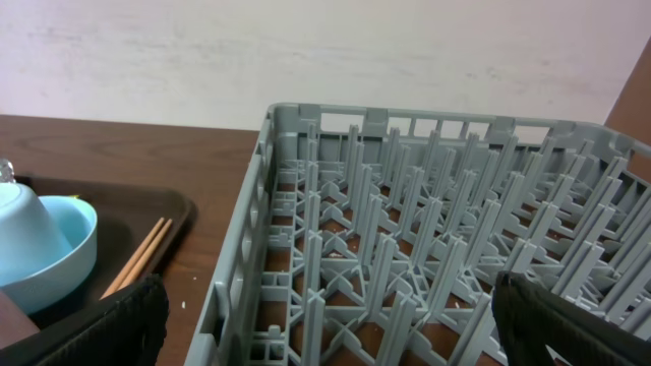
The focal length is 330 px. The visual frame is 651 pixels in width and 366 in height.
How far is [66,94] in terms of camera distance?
0.578 meters

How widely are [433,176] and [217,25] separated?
408 mm

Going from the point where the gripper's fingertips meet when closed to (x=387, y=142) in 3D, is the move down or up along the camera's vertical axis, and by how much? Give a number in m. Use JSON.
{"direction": "up", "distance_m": 0.090}

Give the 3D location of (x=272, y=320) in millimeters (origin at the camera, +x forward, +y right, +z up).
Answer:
(261, -40, -110)

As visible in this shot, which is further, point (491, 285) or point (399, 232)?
point (399, 232)

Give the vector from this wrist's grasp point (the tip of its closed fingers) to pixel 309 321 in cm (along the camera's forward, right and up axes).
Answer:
(11.7, -0.8, -5.5)

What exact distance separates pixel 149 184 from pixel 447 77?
490 mm

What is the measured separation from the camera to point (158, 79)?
22.21 inches

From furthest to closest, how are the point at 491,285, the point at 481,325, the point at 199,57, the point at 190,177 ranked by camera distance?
the point at 199,57 > the point at 190,177 > the point at 491,285 > the point at 481,325

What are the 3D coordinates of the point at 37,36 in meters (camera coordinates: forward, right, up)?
(0.531, -0.463, 0.236)

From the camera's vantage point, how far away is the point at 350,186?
1.391ft

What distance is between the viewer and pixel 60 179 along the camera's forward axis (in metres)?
0.417

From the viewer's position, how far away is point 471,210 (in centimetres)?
40.7

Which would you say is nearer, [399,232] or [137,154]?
[399,232]

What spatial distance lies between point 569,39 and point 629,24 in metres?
0.087

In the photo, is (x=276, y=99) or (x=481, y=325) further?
(x=276, y=99)

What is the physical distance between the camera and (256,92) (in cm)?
57.2

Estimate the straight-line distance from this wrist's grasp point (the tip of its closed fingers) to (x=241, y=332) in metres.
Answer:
0.143

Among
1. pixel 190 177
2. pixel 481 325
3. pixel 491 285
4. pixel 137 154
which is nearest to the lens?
pixel 481 325

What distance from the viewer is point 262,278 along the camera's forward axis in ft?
0.954

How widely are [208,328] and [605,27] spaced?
2.265 feet

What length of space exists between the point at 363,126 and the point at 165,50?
1.166ft

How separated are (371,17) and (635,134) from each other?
47.9cm

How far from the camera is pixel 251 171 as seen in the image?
28.3 cm

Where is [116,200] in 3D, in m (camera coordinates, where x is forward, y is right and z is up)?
(0.393, -0.247, -0.023)

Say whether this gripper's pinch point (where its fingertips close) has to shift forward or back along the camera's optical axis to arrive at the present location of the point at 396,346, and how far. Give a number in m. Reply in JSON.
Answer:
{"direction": "forward", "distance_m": 0.134}

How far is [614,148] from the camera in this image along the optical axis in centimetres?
44.9
